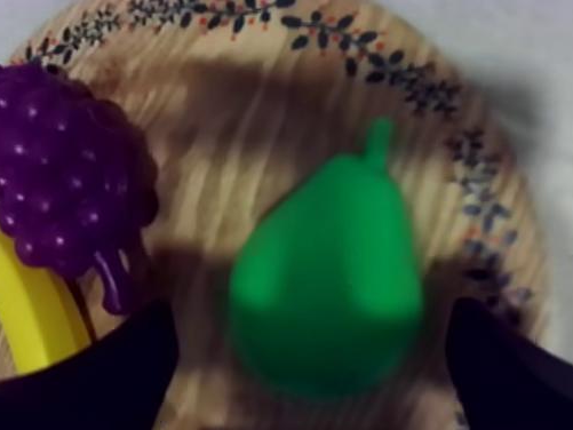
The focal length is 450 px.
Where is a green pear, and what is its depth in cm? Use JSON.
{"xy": [332, 286], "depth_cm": 12.1}
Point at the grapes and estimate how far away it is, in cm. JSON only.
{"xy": [57, 183], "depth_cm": 13.2}
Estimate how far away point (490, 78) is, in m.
0.17
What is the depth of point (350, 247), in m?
0.12
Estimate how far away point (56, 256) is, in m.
0.14
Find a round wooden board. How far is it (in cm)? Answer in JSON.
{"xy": [240, 102], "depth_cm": 17.3}
